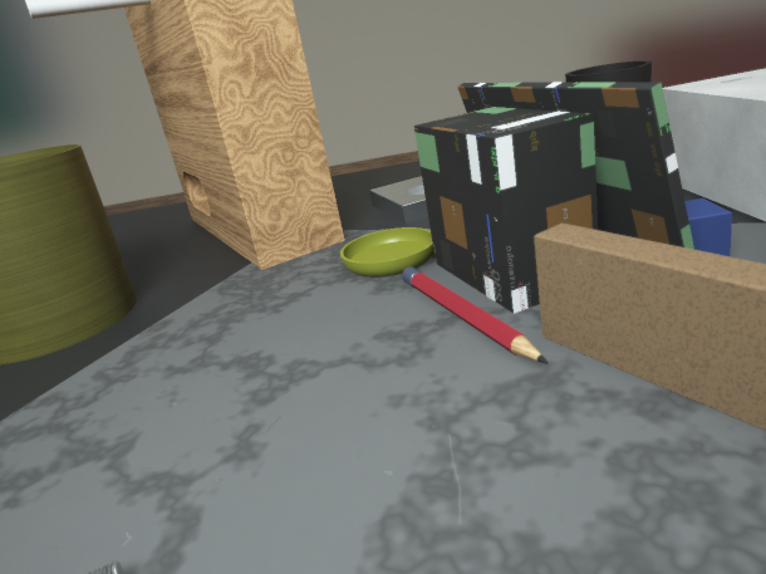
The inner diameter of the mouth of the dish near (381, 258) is 54 mm.
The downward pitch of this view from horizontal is 23°.
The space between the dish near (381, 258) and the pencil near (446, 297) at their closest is 10 mm.
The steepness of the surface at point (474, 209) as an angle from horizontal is 90°.
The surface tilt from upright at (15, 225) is 0°.
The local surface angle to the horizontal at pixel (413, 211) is 90°.
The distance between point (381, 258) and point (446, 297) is 87 mm.
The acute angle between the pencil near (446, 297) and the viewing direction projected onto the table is 19°.
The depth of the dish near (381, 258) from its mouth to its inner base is 8 mm.
